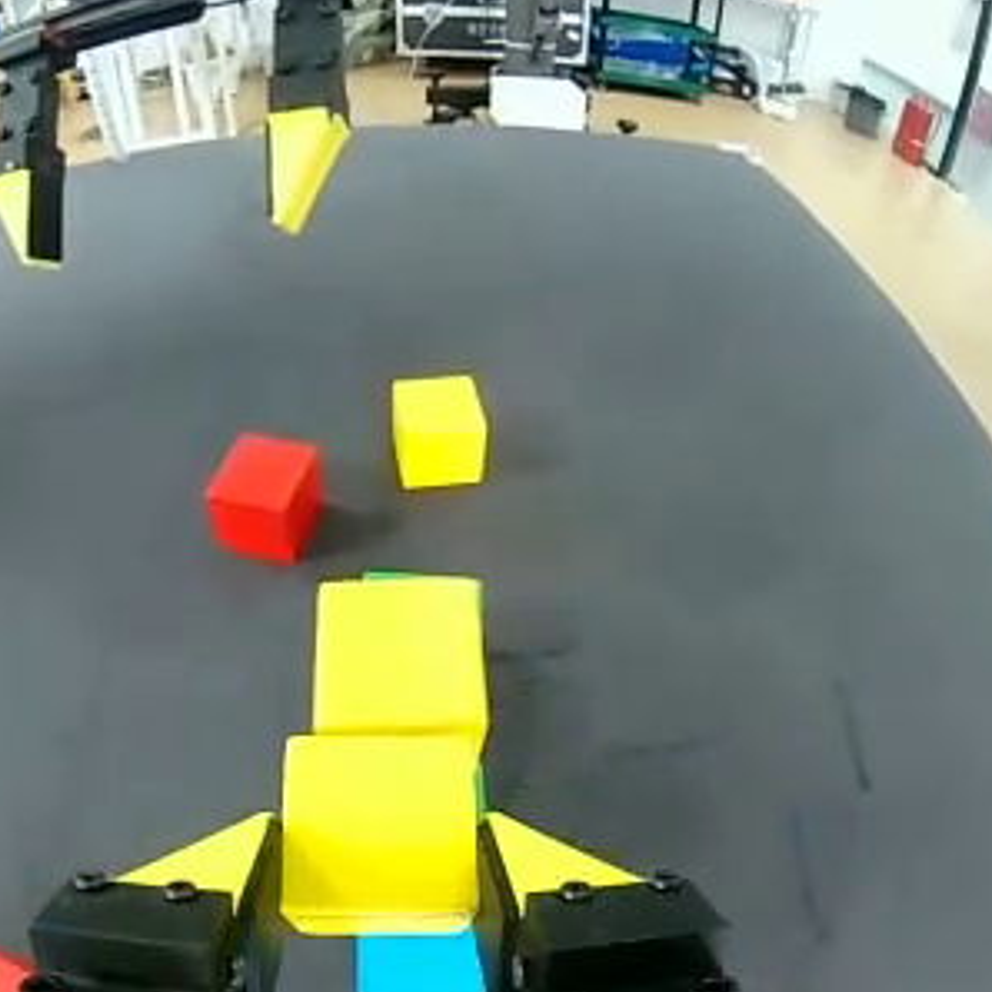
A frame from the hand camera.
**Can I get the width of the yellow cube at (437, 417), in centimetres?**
3.3

